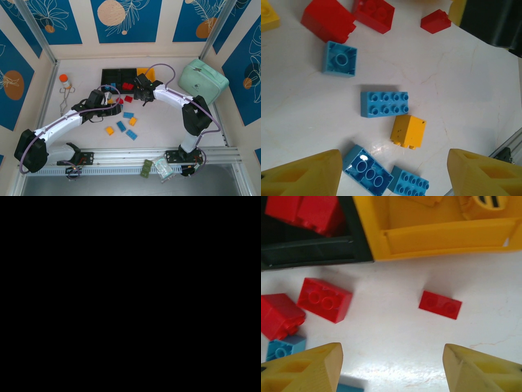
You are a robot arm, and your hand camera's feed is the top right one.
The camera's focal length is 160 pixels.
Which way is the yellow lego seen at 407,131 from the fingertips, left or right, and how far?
1.9 cm to the right
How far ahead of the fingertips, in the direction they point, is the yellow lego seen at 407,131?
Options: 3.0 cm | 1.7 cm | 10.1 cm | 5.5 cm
10.1 cm
